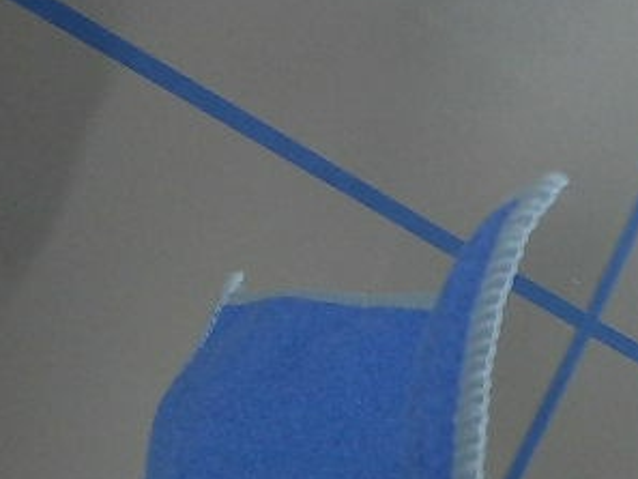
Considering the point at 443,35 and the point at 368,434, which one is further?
the point at 443,35

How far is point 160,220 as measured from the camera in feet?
1.537

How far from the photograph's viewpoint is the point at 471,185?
52.1 cm

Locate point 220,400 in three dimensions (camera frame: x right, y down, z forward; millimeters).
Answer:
(-25, 42, 259)

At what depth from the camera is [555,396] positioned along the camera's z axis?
555mm

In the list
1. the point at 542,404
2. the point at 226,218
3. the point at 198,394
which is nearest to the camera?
the point at 198,394

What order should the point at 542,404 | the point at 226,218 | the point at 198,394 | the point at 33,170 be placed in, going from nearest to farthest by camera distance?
1. the point at 198,394
2. the point at 33,170
3. the point at 226,218
4. the point at 542,404

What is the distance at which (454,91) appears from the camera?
1.676 ft

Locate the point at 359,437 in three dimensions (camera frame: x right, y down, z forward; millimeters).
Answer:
(9, 42, 213)

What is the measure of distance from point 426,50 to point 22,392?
0.254 m

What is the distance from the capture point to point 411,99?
50.4 cm

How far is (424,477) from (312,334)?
0.230ft

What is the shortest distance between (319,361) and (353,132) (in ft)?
0.884

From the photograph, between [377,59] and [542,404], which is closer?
[377,59]

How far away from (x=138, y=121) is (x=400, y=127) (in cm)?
13.1

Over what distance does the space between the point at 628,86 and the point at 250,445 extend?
382 millimetres

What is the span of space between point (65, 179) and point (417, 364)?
0.945ft

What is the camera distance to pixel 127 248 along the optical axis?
1.527 ft

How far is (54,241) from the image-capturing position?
0.454 m

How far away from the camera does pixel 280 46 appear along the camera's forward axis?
47.7 centimetres

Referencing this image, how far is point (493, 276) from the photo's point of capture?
0.196 metres

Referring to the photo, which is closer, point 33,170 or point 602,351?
point 33,170

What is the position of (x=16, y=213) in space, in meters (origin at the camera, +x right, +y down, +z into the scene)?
(-0.133, -0.011, 0.447)
